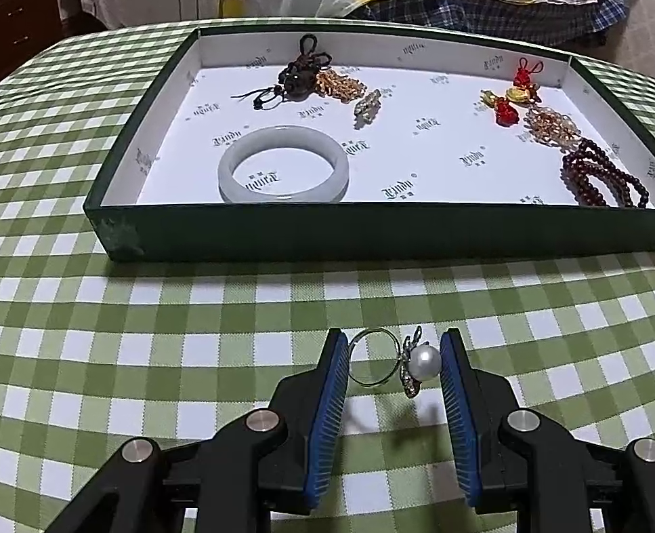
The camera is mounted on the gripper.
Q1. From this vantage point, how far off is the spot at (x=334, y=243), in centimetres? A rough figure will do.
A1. 18 cm or so.

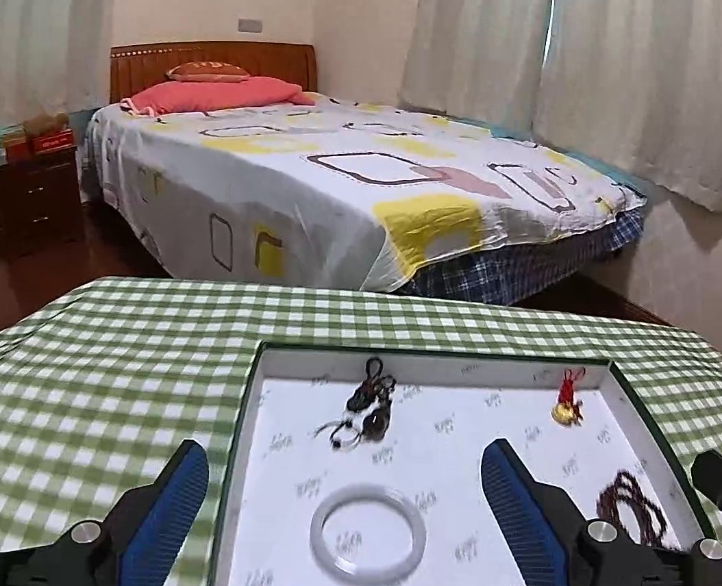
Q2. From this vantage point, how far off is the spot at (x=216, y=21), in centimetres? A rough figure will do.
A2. 209 cm or so.

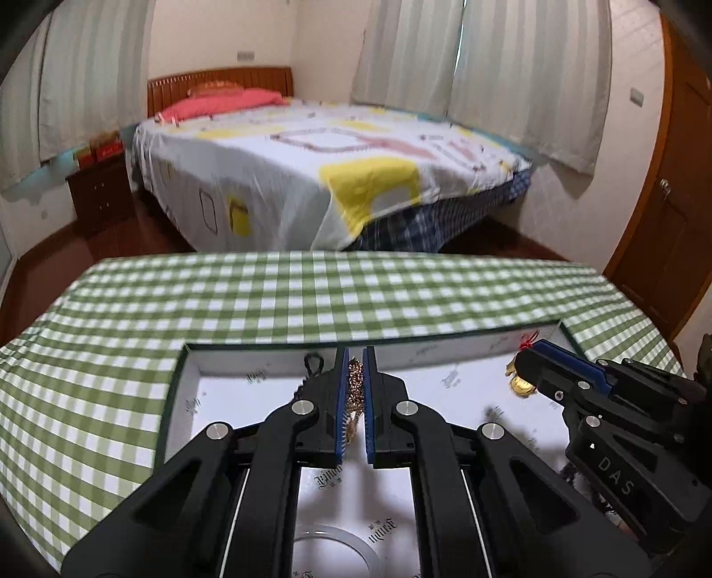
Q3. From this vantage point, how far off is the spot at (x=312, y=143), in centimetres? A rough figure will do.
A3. 49 cm or so.

